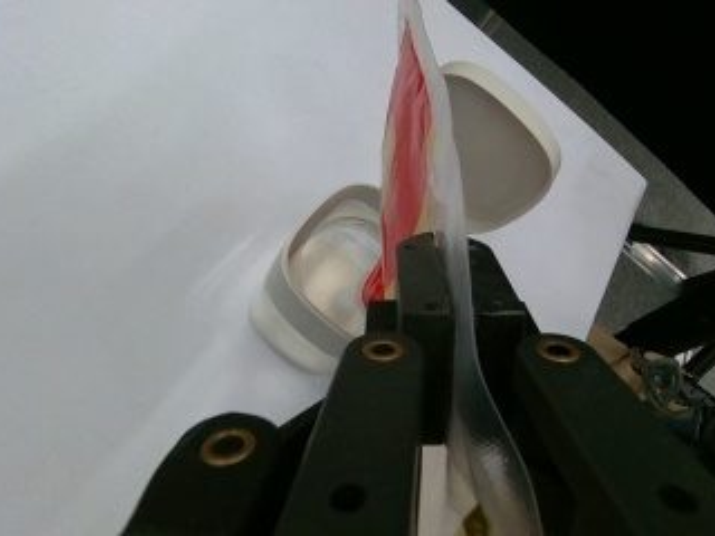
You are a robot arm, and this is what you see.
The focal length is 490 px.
So how far away from us is pixel (193,74) in this picture?
~34.5 centimetres
How far from the camera would you say pixel (115,148) is?
~31.1 centimetres
Give me the direct distance from pixel (237,39) to pixel (186,92).
~6.3 centimetres
Pixel (159,494) or pixel (237,39), which one's closer?
pixel (159,494)
